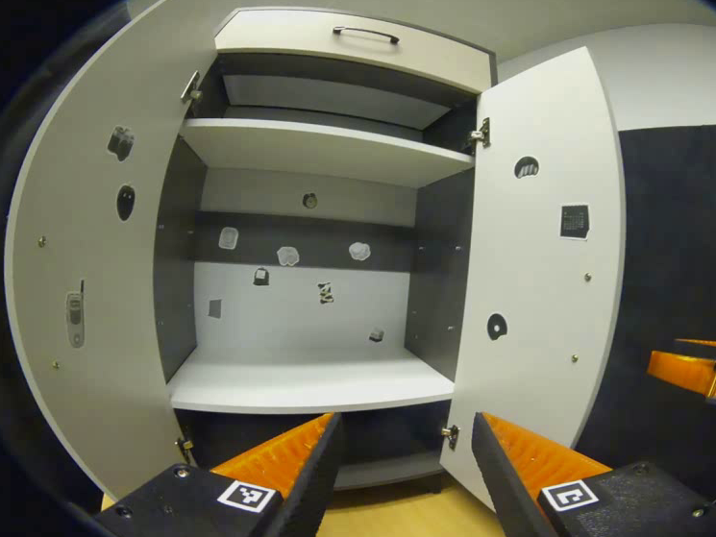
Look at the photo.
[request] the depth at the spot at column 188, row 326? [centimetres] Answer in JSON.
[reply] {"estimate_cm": 55.9}
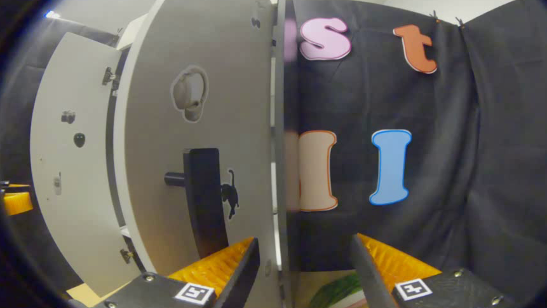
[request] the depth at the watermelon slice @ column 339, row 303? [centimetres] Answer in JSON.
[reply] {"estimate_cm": 47.9}
